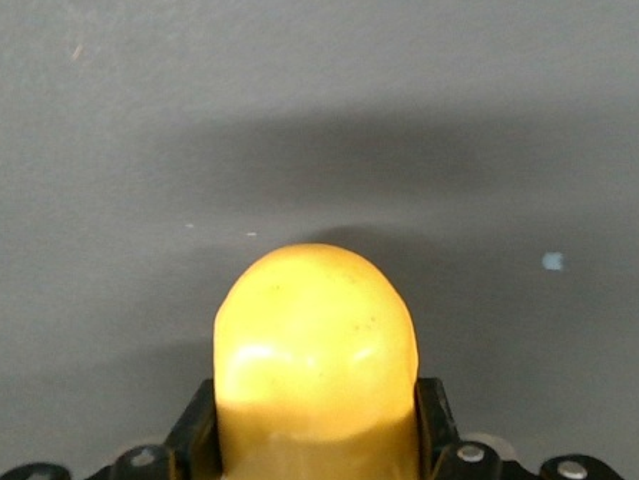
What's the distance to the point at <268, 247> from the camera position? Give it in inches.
7.5 inches from the camera.

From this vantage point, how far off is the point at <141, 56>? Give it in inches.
Looks like 6.7 inches.

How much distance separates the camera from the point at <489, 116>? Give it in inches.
Around 7.0 inches.

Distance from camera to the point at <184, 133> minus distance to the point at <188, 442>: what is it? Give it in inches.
My estimate is 2.0 inches.

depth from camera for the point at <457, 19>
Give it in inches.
Its depth is about 6.7 inches.

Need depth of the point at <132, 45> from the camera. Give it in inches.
Looks like 6.7 inches.

